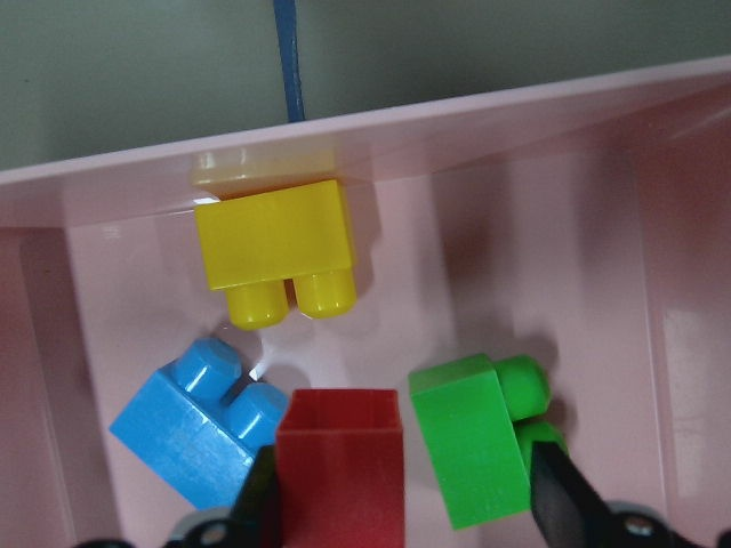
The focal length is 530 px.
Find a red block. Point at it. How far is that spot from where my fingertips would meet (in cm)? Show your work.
Where the fingertips would meet: at (406, 465), depth ~ 16.0 cm
Red block: at (338, 436), depth ~ 14.5 cm
Ahead = object depth - fingertip depth = 14.5 - 16.0 = -1.5 cm
Right of the fingertips ~ -2.0 cm
Down from the fingertips ~ -1.3 cm
Distance = sqrt(ahead**2 + right**2 + down**2) = sqrt((-1.5)**2 + (-2.0)**2 + (-1.3)**2) = 2.8 cm
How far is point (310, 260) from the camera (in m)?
0.23
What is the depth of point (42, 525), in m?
0.27
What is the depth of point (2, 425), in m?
0.25
